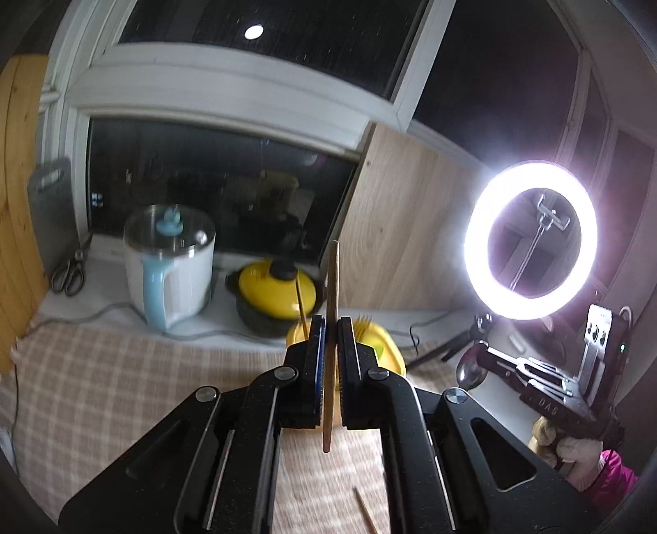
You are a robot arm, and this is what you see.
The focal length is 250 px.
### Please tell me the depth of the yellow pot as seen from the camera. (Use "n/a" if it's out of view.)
41.7 centimeters from the camera.

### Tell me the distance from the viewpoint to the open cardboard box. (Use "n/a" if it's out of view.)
n/a

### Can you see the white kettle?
yes

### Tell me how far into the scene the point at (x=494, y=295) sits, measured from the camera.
Looks like 35.8 centimeters.

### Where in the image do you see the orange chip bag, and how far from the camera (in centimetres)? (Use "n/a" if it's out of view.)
n/a

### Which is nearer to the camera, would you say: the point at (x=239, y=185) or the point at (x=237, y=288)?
The nearer one is the point at (x=237, y=288).

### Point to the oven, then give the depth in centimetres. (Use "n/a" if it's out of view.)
n/a

